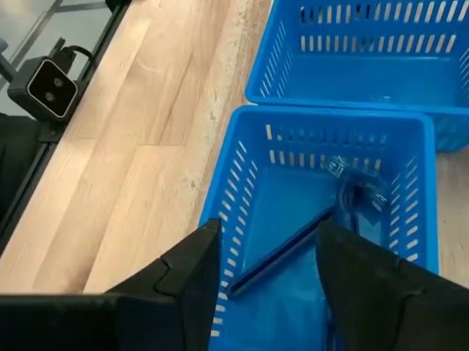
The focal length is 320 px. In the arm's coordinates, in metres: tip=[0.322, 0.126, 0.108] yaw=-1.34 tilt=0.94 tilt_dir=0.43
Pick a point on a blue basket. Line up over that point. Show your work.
Blue basket: at (422, 57)
Going straight down, the gripper lands at: (297, 290)
Error right in the picture ~ 0.118 m
Error up in the picture ~ 0.170 m
Picture right, in the arm's axes = (cos(yaw), sin(yaw)) = (cos(-1.34), sin(-1.34)) = (0.229, -0.973)
Picture up, in the arm's axes = (-sin(yaw), cos(yaw)) = (0.973, 0.229)
Move = error right * picture right + error up * picture up = 0.118 * (0.229, -0.973) + 0.170 * (0.973, 0.229) = (0.192, -0.076) m
Goal = tip + move = (0.322, 0.126) + (0.192, -0.076) = (0.514, 0.050) m
Distance to move = sqrt(0.192**2 + (-0.076)**2) = 0.206 m
Lined up already (within 0.02 m)? 0.206 >= 0.02, so no
